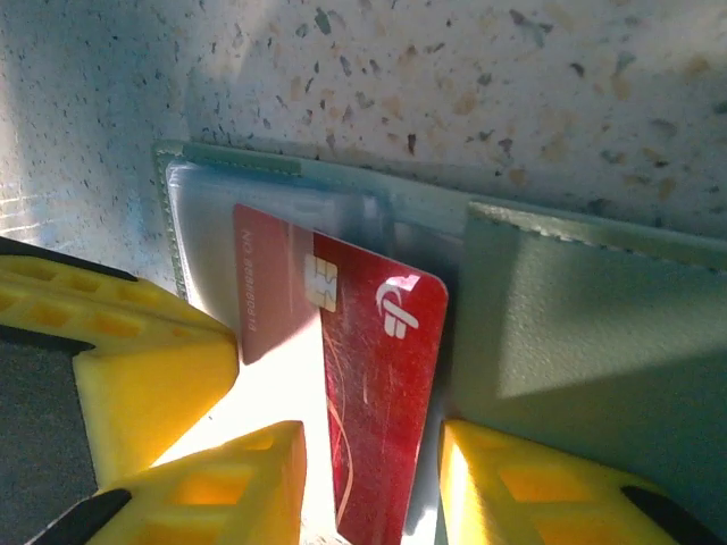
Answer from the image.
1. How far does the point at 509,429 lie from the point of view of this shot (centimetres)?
7.9 cm.
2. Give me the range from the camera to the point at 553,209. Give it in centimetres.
6.7 cm.
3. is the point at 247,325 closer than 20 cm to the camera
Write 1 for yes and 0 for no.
1
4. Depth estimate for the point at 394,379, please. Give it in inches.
3.4 in.
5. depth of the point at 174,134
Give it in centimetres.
13.1 cm.
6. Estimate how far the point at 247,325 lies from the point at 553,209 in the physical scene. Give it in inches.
3.1 in.
